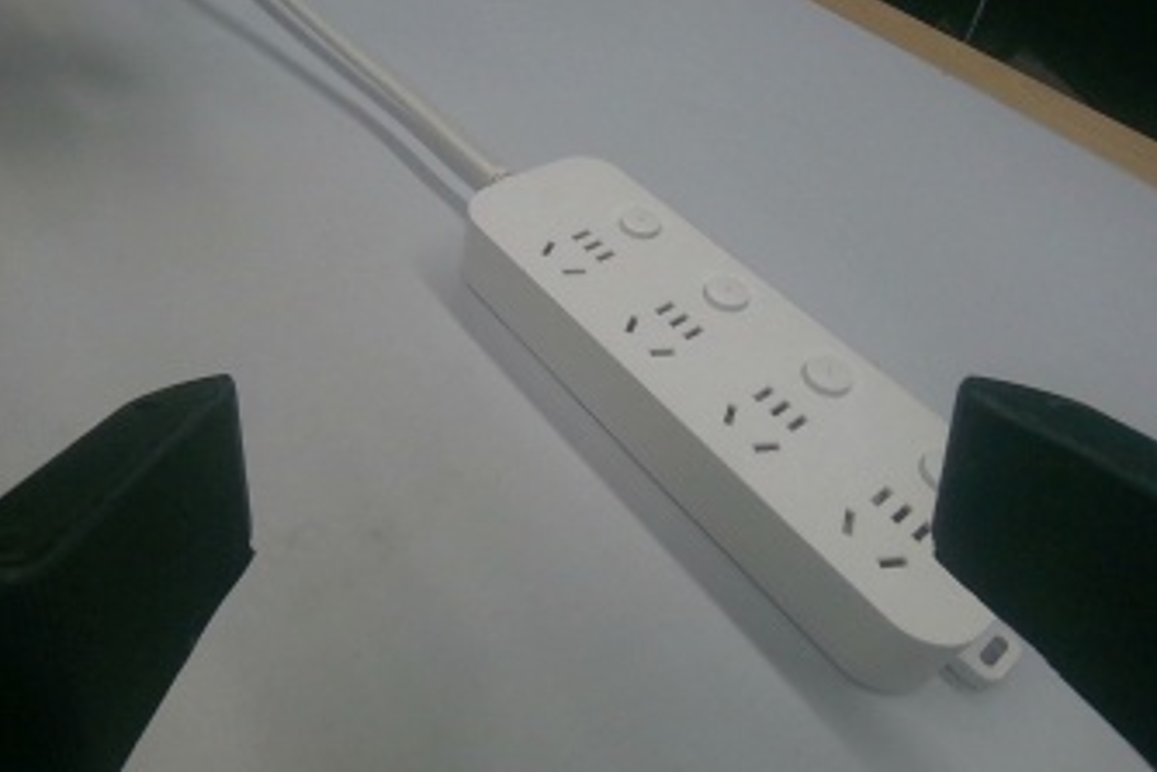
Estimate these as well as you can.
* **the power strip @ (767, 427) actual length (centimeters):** 21.0
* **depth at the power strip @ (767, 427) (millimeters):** 210
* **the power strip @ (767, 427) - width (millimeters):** 72
